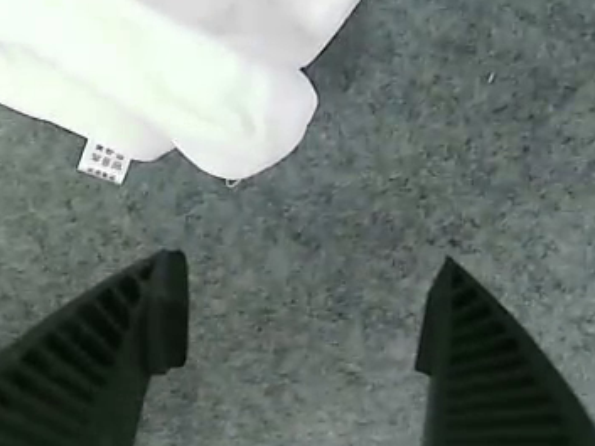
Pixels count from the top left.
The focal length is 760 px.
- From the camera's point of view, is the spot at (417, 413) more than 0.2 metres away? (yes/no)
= yes
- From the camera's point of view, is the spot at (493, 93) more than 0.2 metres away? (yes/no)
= yes
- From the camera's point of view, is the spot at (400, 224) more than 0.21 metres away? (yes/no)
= yes
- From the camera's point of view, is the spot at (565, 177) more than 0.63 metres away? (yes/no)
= no
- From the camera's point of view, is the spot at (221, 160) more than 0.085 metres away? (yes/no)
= yes
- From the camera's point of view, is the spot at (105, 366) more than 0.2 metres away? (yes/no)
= no
